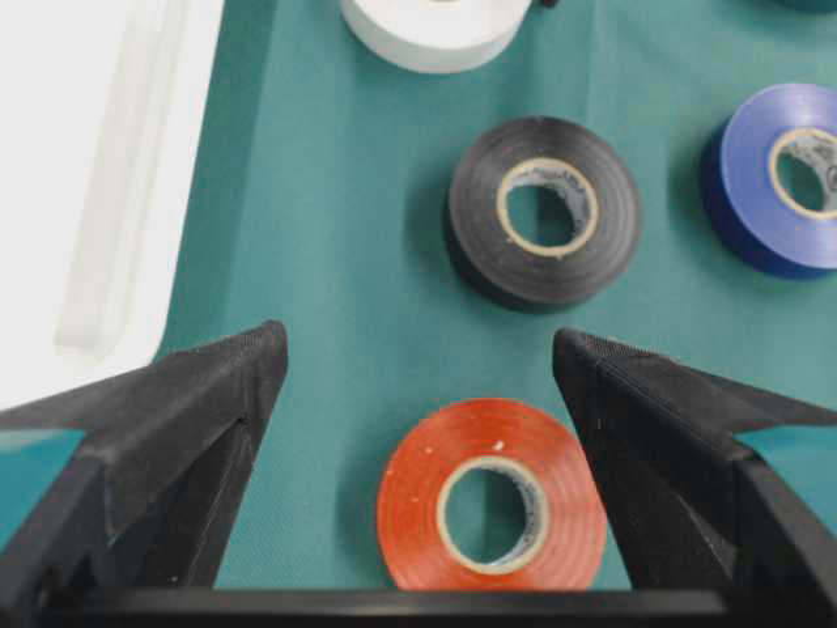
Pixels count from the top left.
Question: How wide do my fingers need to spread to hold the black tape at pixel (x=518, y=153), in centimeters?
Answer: 7 cm

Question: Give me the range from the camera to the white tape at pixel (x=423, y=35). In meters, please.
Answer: 0.30 m

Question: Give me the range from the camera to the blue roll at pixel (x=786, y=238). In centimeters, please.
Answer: 30 cm

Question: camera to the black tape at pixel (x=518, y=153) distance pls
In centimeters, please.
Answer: 30 cm

